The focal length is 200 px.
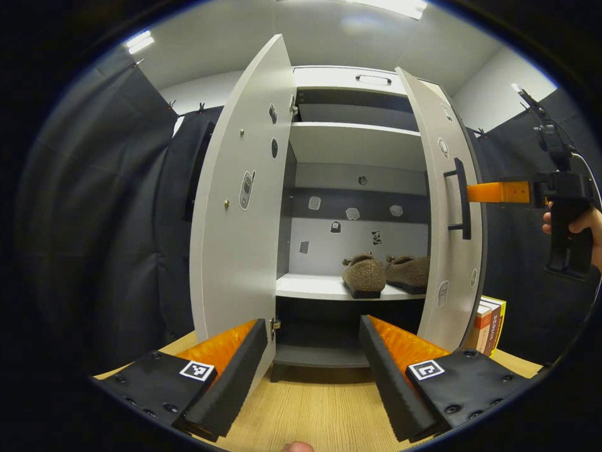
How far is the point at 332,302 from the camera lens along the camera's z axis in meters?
0.64

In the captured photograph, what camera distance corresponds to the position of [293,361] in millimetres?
422

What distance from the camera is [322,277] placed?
2.010 ft

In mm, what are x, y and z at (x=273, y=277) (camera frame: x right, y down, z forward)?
(-58, 119, 393)

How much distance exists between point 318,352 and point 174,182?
1049 millimetres

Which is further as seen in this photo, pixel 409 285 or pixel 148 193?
pixel 148 193

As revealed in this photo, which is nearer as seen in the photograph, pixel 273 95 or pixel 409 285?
pixel 273 95

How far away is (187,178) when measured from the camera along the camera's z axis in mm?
911

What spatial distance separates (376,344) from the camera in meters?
0.10

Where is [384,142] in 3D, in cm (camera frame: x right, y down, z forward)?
(24.3, -28.3, 50.7)

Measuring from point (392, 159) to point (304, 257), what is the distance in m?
0.51

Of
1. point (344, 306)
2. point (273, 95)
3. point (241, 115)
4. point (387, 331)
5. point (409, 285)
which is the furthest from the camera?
point (344, 306)

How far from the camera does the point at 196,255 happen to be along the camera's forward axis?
0.526 ft

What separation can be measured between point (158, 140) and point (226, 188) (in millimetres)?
1011

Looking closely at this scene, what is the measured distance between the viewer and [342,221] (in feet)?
2.29

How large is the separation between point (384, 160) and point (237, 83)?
0.58 metres

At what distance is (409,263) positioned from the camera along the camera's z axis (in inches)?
14.78
